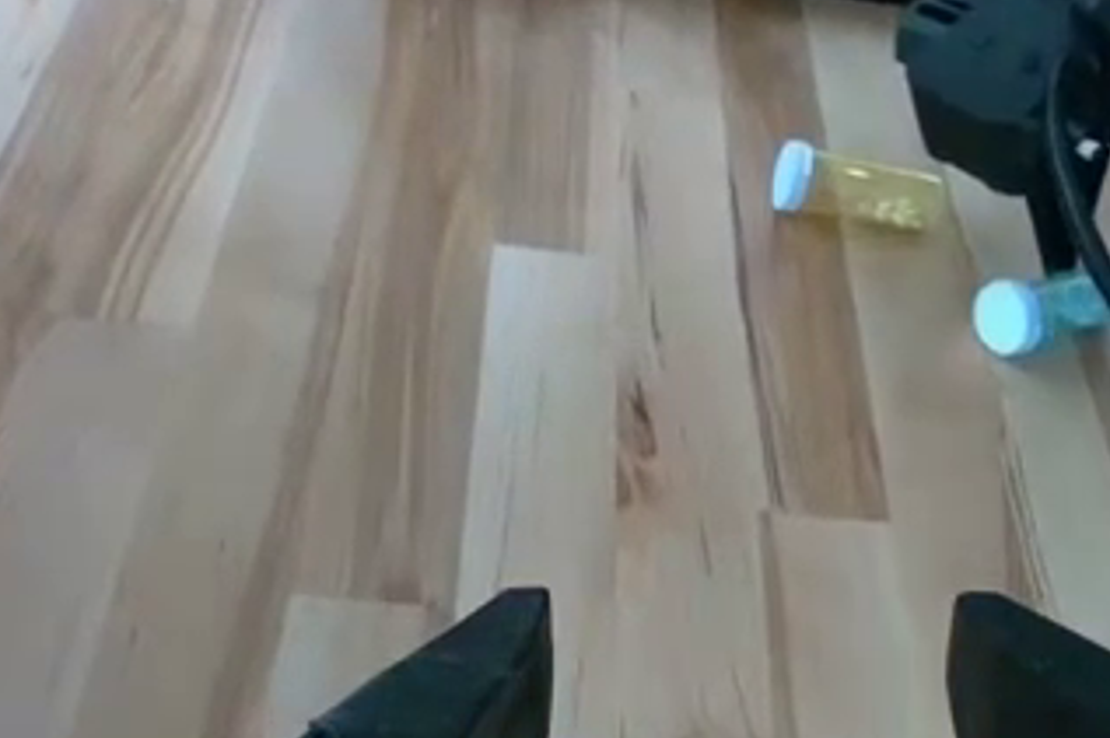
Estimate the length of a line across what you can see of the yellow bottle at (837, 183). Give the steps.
Actual span ≈ 7.0 cm
Edges: (772, 173), (944, 201)
Span in pixels = √((944 - 772)² + (201 - 173)²) = 174 px
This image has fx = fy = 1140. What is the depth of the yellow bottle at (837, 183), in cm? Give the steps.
Depth = focal length · actual span / span in pixels = 1140 · 7.0 / 174 = 45.9 cm
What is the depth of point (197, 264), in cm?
35.8
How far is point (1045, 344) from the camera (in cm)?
41.3
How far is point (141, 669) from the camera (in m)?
0.278
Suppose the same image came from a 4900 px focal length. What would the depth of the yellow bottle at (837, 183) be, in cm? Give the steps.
Depth = focal length · actual span / span in pixels = 4900 · 7.0 / 174 = 197.1 cm
